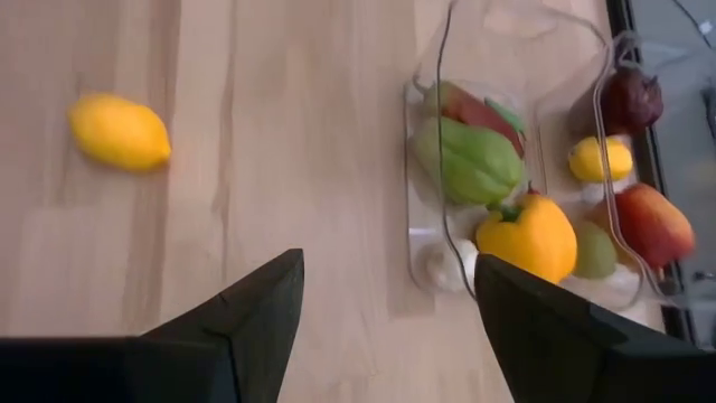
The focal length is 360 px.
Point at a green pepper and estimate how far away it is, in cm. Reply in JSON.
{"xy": [483, 167], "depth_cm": 31.7}
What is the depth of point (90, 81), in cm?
29.3
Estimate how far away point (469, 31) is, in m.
0.42
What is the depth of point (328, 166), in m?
0.34
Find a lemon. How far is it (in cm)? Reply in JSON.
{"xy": [118, 128], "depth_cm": 25.0}
